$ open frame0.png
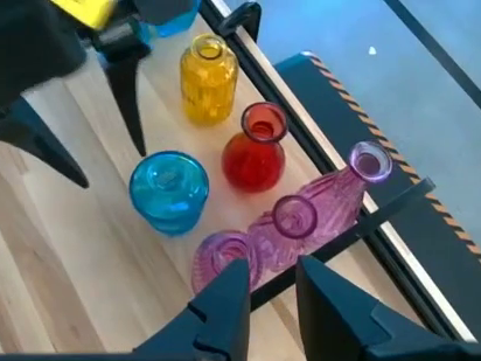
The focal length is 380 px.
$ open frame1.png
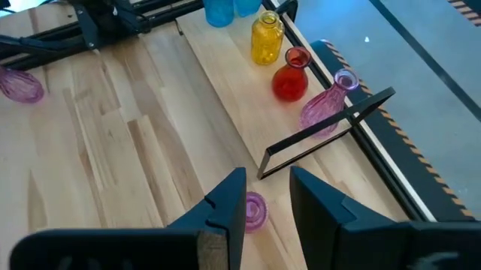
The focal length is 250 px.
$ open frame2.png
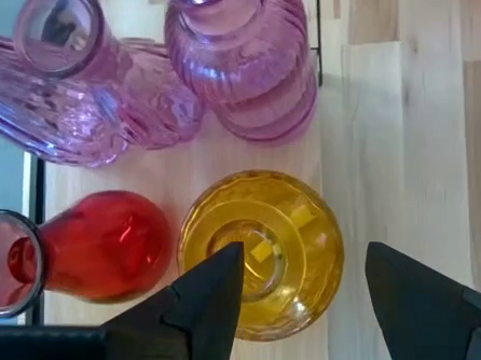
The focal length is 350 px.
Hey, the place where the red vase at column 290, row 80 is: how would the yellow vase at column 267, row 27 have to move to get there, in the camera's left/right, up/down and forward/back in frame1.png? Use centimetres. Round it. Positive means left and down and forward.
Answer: -4, 9, 0
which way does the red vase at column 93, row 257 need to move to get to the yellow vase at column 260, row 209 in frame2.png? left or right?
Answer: right
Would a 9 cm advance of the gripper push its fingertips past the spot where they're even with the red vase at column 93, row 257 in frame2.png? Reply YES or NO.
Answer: YES
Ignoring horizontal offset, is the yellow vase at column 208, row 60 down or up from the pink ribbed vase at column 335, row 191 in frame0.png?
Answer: up
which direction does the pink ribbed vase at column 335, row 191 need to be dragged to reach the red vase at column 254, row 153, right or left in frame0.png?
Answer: left
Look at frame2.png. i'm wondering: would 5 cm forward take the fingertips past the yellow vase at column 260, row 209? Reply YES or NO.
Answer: YES
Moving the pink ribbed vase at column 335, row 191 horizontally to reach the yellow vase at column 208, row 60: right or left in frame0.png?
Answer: left
